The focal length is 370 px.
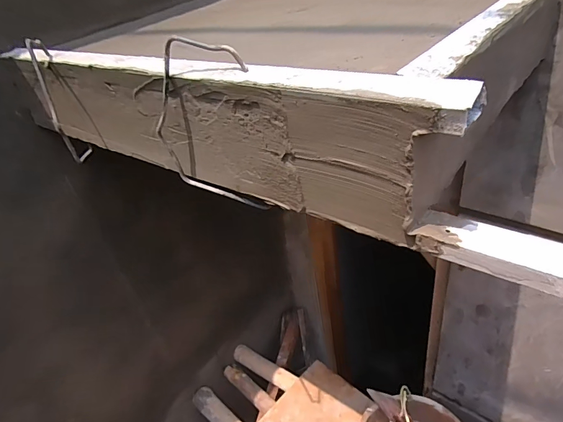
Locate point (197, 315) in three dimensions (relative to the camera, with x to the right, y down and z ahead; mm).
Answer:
(-280, 352, 1291)

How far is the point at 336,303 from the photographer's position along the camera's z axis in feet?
4.960

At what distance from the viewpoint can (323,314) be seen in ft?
5.104

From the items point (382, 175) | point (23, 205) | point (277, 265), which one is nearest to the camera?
point (382, 175)

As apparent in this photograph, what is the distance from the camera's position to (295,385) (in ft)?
4.243

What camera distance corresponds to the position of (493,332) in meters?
0.972

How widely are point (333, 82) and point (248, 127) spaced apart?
0.336 feet

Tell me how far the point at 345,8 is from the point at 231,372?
49.06 inches

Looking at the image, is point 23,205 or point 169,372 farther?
point 169,372

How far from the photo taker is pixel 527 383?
1.009 m

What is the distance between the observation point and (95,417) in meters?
1.021

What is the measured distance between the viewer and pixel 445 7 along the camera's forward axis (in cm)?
47.8

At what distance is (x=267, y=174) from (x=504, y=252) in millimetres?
217

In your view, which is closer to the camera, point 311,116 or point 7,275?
point 311,116

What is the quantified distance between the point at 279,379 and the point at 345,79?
127.4cm

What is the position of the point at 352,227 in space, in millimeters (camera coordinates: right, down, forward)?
(64, 15, 329)

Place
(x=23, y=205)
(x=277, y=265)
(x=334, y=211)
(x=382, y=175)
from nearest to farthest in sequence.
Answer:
(x=382, y=175), (x=334, y=211), (x=23, y=205), (x=277, y=265)

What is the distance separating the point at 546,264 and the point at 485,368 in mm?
1044

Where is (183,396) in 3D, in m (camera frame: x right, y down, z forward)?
(-0.330, 0.631, 1.309)

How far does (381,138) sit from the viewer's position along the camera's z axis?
0.258 metres

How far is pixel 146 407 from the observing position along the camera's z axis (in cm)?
117.8

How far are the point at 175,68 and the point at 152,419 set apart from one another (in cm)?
118.8

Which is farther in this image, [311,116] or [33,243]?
[33,243]
